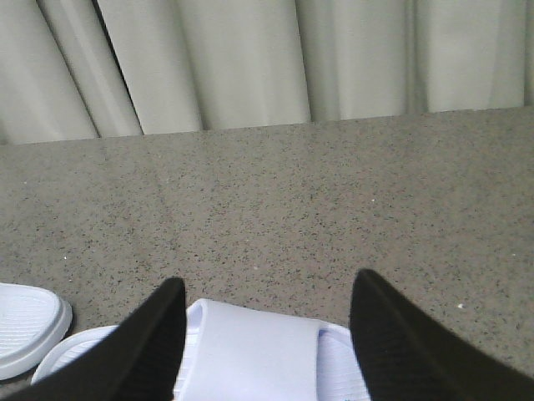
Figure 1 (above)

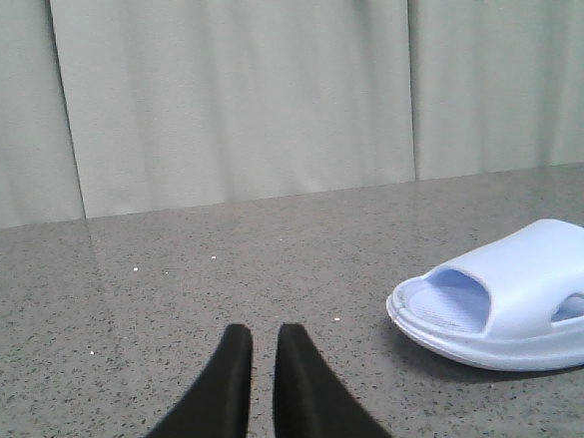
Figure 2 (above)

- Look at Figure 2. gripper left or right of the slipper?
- Left.
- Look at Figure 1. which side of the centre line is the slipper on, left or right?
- Left.
